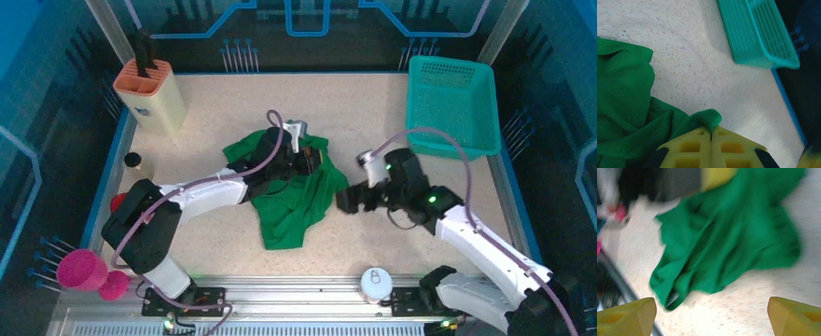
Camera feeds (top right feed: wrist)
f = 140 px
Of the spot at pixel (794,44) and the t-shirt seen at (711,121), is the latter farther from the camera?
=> no
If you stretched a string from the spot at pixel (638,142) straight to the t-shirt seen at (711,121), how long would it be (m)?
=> My estimate is 0.127 m.
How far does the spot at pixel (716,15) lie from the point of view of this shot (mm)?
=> Its depth is about 423 mm.
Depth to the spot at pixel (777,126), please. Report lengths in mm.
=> It's 439 mm away.
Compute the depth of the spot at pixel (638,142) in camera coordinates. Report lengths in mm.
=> It's about 163 mm away.
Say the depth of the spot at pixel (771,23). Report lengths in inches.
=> Around 20.5 in.
